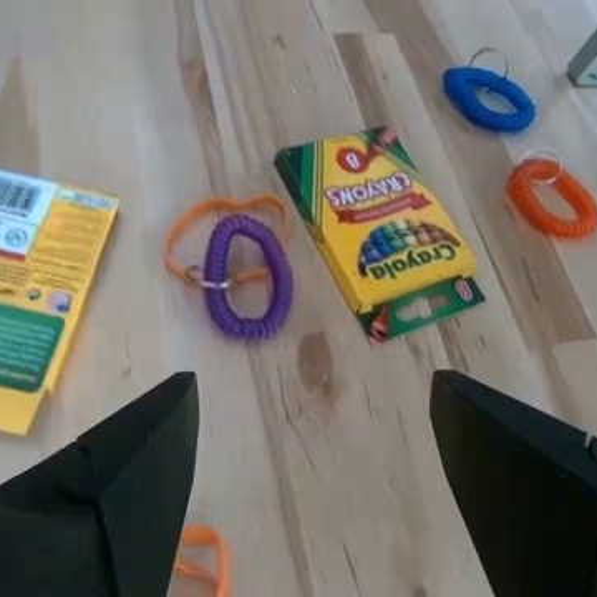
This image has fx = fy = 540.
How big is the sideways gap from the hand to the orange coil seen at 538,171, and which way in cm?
right 14.4
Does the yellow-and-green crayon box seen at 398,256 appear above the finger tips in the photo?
yes
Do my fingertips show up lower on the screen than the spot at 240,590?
no
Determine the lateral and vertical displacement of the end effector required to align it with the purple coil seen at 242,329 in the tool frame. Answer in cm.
left 2.5, then down 4.2
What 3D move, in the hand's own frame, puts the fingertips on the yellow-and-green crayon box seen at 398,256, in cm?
right 5.0, then down 2.0, then forward 16.0
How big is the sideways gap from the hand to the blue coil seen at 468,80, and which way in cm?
right 11.2
